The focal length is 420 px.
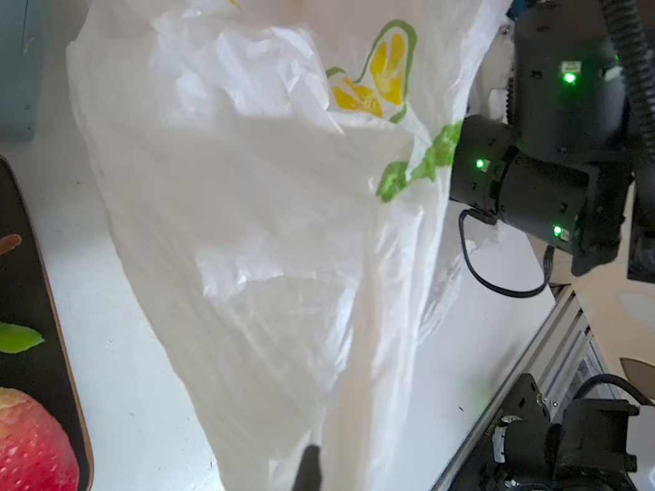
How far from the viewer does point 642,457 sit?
0.34 meters

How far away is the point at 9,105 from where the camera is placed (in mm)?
251

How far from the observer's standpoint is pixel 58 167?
11.29 inches

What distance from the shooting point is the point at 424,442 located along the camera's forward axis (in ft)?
1.39

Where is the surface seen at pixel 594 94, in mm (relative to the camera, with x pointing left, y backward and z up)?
(-118, -181, 62)

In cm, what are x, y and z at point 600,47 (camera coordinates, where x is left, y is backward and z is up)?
(-11.3, -16.9, 7.7)

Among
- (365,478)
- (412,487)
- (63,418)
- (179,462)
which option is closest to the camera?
(365,478)

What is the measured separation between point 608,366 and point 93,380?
76.0 centimetres

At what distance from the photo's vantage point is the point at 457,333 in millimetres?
491

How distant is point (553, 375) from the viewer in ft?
1.93

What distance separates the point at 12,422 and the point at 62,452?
3.2cm

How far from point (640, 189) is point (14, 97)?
0.35 m

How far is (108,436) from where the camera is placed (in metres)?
0.27

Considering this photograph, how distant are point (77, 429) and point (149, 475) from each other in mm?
59

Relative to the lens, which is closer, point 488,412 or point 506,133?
point 506,133

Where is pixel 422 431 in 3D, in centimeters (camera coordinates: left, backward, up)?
(-9.7, -42.8, -17.7)

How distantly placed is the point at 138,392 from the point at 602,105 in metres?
0.31

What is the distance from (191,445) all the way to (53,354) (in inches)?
4.29

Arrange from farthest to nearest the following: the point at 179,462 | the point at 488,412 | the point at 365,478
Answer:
the point at 488,412, the point at 179,462, the point at 365,478

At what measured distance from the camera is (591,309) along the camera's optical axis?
0.68m

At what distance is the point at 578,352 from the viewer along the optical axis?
0.65 m

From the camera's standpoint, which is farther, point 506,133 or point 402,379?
point 506,133
